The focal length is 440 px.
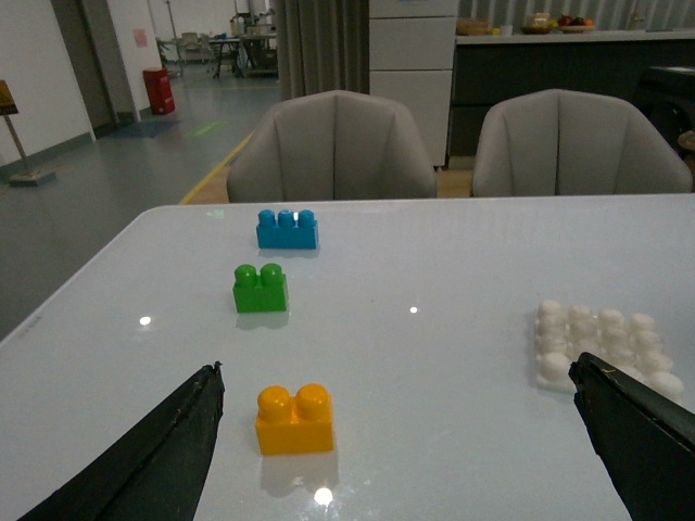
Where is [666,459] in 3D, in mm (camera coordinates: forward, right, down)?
(75, 55, 33)

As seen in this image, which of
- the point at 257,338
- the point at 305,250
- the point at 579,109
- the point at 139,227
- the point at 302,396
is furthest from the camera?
the point at 579,109

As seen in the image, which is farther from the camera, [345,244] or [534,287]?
[345,244]

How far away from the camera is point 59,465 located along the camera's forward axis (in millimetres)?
378

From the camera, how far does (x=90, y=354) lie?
0.504m

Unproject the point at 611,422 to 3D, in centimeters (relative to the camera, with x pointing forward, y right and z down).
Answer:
(8.6, 5.3, 3.1)

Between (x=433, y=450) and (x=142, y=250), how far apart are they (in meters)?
0.590

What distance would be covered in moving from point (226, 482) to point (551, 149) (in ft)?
3.266

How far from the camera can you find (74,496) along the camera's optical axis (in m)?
0.063

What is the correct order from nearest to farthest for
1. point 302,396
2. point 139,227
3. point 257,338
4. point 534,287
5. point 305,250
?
point 302,396 → point 257,338 → point 534,287 → point 305,250 → point 139,227

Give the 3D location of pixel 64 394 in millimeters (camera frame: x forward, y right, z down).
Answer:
(451, -297, 134)

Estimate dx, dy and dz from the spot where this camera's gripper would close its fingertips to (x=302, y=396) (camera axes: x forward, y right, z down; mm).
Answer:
(256, -46, 86)

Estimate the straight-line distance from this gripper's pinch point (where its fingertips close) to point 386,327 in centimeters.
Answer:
43.3

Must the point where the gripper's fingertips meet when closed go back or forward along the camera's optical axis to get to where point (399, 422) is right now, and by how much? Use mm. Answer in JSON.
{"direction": "forward", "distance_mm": 300}

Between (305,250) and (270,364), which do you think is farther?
(305,250)

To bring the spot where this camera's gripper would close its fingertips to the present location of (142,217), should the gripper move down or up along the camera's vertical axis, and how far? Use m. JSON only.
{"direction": "up", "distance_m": 0.121}

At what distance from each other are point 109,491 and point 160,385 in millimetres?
432

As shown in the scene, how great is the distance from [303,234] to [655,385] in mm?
487

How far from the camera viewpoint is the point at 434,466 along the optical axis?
36.2cm

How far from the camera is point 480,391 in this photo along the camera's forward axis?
17.01 inches

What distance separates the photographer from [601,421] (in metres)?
0.088

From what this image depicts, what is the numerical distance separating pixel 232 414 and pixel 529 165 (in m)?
0.897

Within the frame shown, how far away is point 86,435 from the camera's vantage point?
0.403 meters

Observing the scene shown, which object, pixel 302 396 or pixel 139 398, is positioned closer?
pixel 302 396

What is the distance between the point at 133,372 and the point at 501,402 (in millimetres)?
389

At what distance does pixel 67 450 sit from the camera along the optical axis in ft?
1.278

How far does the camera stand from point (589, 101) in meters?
1.007
